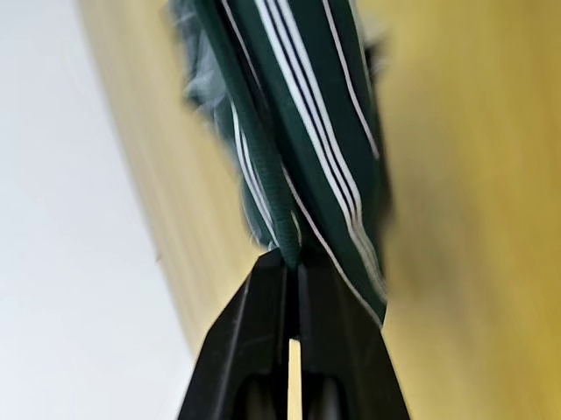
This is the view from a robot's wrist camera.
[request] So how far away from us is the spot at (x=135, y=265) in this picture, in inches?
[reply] I'd estimate 23.2 in.
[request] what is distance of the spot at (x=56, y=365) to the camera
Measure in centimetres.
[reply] Somewhere near 50.0 cm.
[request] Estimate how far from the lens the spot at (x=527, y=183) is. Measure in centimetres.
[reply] Around 11.5 cm.
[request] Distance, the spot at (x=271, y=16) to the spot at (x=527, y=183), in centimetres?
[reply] roughly 12.4 cm
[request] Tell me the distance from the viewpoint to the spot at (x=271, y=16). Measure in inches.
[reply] The spot at (x=271, y=16) sits about 3.5 in away.
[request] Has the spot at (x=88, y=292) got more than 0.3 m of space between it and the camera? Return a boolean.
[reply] true
